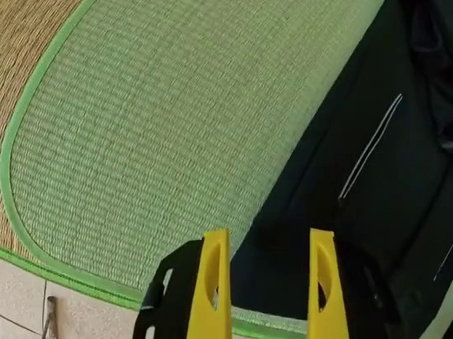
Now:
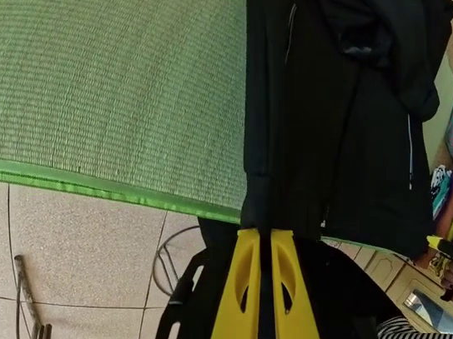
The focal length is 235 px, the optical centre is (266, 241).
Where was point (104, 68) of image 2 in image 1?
[213, 187]
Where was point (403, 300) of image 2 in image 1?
out of view
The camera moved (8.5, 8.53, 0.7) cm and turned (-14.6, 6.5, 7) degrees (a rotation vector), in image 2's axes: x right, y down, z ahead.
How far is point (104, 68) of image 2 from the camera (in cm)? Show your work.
Match in image 1: (213, 187)
Lens distortion: too large to triangulate
Estimated depth ≈ 15.7 cm
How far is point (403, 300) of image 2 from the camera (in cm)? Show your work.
Match in image 1: out of view, so can't triangulate
Estimated depth ≈ 128.6 cm
